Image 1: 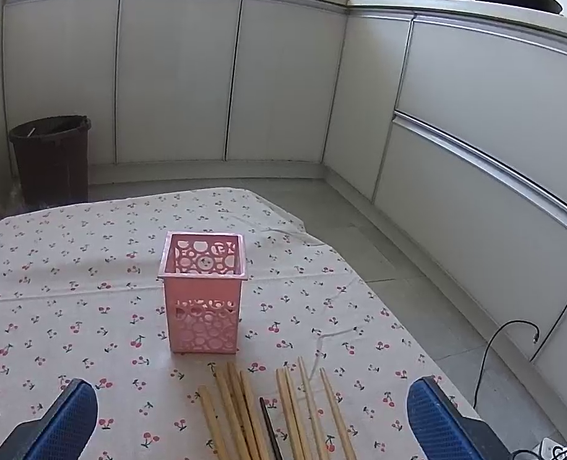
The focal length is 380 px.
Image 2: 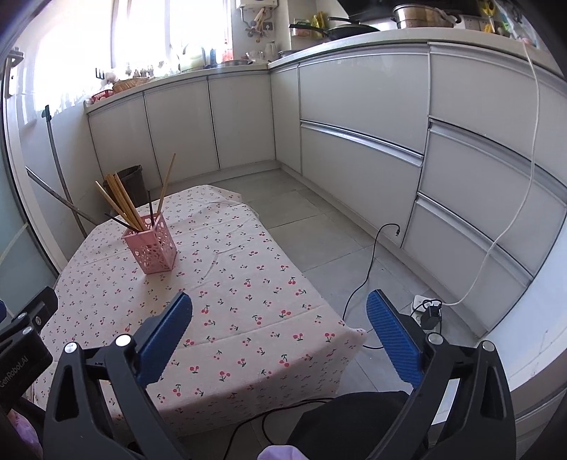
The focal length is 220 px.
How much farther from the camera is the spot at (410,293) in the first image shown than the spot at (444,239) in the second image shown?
501 millimeters.
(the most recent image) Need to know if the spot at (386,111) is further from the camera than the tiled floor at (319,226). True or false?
False.
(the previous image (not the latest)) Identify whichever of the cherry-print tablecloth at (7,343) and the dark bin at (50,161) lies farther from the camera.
The dark bin.
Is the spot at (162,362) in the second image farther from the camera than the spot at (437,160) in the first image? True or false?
False.
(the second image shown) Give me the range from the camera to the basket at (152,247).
355 millimeters.
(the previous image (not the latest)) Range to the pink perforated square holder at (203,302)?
326 millimeters.
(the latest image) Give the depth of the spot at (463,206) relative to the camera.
392 millimeters.
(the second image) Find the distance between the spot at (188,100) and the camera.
1031 millimeters.
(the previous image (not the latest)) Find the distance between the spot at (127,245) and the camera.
499 millimeters.
